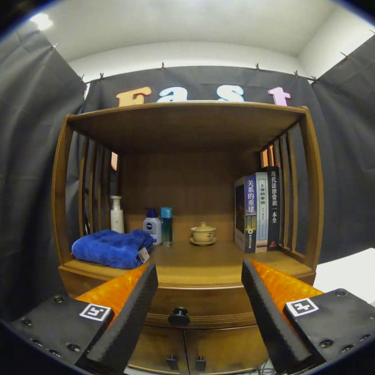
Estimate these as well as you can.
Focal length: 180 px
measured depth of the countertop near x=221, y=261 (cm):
42
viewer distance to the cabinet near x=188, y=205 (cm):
68
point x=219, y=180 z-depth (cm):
68
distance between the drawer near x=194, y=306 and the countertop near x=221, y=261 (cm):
16
